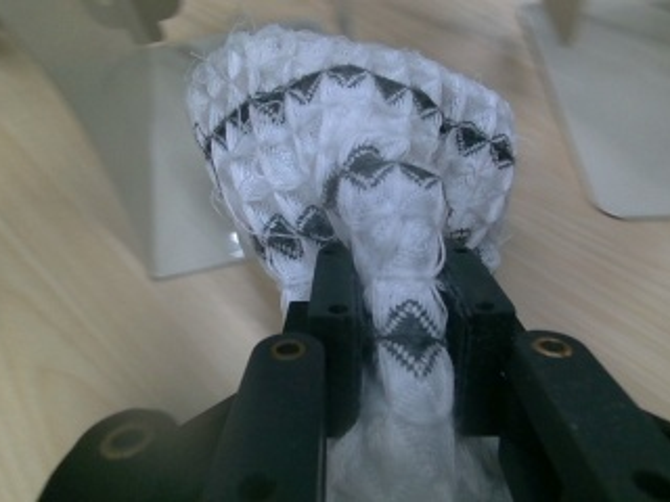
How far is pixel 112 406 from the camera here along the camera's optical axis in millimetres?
136

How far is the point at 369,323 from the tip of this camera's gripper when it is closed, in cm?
3.0

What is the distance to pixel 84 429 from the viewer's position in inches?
5.23

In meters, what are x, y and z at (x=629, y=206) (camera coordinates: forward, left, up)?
(0.159, -0.106, 0.016)

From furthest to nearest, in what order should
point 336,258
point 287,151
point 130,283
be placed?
point 130,283 → point 287,151 → point 336,258

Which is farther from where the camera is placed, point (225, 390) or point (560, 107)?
point (560, 107)

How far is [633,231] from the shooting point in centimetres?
15.4

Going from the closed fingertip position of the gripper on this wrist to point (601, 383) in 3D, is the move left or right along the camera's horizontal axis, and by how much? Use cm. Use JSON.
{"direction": "right", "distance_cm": 2.4}

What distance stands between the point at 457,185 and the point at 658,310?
79 mm

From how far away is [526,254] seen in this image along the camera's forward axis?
15.2 centimetres

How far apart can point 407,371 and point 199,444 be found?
34 mm

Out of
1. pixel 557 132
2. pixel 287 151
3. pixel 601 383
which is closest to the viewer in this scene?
pixel 601 383

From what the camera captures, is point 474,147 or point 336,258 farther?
point 474,147

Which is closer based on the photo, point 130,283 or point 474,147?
point 474,147

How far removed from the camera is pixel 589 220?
157 mm

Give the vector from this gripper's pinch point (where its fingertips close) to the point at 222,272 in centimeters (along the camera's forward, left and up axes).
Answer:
(4.6, 5.1, -0.1)

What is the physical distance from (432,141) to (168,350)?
0.332ft

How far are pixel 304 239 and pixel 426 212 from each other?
0.104ft

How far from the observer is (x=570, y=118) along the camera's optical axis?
18.4 centimetres

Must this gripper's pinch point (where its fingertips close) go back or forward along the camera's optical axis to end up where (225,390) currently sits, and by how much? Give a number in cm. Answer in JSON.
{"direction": "forward", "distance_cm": 2.4}

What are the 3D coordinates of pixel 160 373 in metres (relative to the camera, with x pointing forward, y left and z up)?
(0.140, 0.053, -0.037)

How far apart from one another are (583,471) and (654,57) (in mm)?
223

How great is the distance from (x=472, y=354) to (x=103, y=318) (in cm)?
12.5

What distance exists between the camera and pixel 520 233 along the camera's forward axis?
15.6 cm

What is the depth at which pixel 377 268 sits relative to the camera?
8.8 centimetres

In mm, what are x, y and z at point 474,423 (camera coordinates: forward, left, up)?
(78, -24, -30)

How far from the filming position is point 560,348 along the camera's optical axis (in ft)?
0.23
